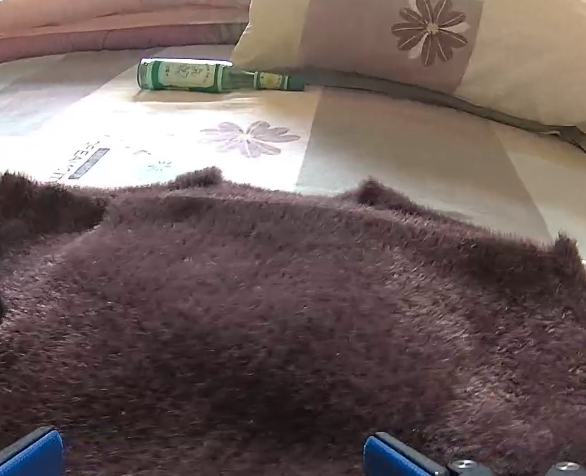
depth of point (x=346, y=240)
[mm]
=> About 273mm.
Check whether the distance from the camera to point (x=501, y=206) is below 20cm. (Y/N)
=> N
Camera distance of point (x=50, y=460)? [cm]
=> 10.1cm.
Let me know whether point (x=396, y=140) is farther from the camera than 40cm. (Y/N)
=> Y
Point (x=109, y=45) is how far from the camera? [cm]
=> I'd say 91.2cm.
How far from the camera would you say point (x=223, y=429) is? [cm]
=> The camera is 17.8cm from point (x=223, y=429).
